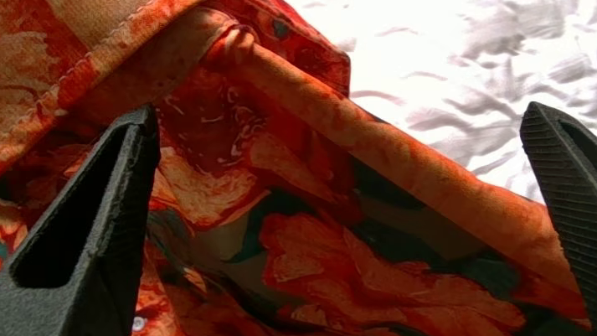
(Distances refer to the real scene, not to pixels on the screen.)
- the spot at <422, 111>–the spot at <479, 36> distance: 13.2 centimetres
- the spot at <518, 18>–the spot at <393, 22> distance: 16.0 centimetres
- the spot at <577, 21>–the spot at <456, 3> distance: 15.6 centimetres
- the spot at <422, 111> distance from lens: 61.0 centimetres
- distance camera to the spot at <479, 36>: 65.1 centimetres
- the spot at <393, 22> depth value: 64.9 centimetres
